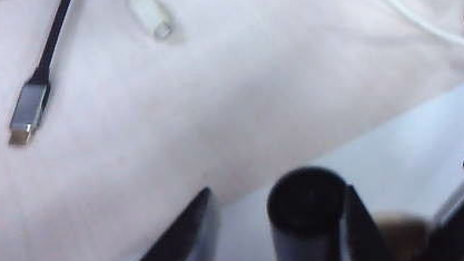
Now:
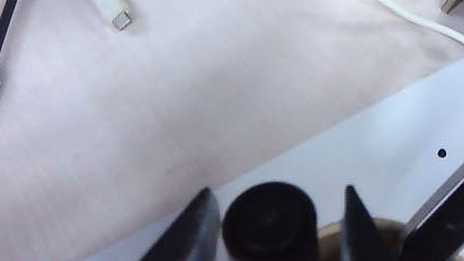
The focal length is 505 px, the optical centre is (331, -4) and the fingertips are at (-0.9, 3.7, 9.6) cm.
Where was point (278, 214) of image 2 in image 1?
[314, 195]
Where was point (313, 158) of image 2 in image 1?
[340, 166]
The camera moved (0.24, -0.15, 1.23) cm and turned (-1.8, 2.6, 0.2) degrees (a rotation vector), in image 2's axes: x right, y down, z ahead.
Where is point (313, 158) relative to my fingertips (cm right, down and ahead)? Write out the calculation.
In image 1: (340, 166)
Lens distortion: small
Corrected for the turn = (340, 166) rotated by (1.8, -2.6, -0.2) degrees = (318, 149)
Shift in y = 149 - 158 = -9 px, too small to triangulate
Depth by eye ~ 24.5 cm
Right of the camera = (x - centre x) * depth / focal length = (313 - 331) * 24.5 / 505 = -0.9 cm
Down from the camera = (y - centre y) * depth / focal length = (158 - (-4)) * 24.5 / 505 = 7.9 cm
From the fingertips = (right, down, depth) - fingertips = (-0.9, 7.9, 24.5) - (-0.9, 3.7, 9.6) = (0.0, 4.2, 14.9) cm
Between the fingers? no
